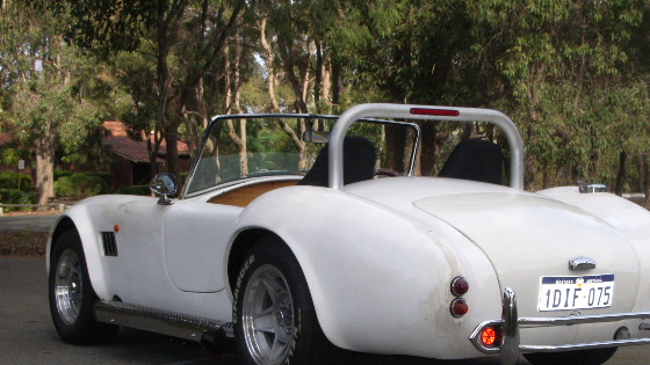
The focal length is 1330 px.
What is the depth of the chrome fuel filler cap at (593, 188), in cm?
581.5
